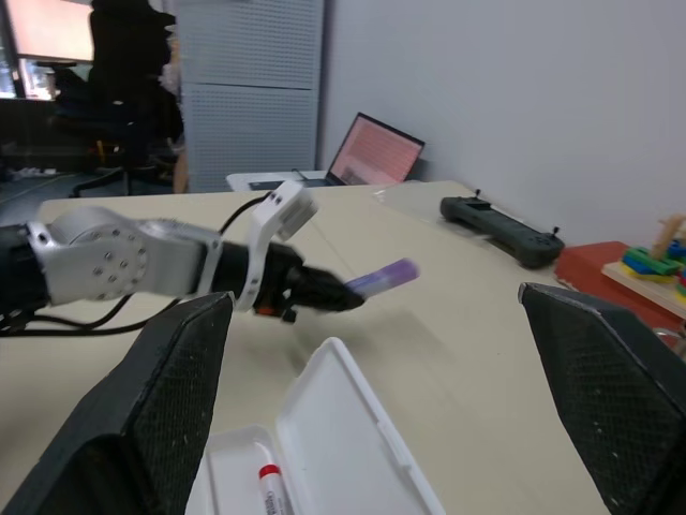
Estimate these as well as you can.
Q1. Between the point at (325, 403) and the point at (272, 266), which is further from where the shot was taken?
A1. point at (272, 266)

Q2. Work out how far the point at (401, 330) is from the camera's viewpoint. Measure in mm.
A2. 451

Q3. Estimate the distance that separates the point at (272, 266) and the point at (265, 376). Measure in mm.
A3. 100

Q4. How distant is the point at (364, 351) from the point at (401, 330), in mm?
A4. 56

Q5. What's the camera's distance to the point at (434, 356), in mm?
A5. 421

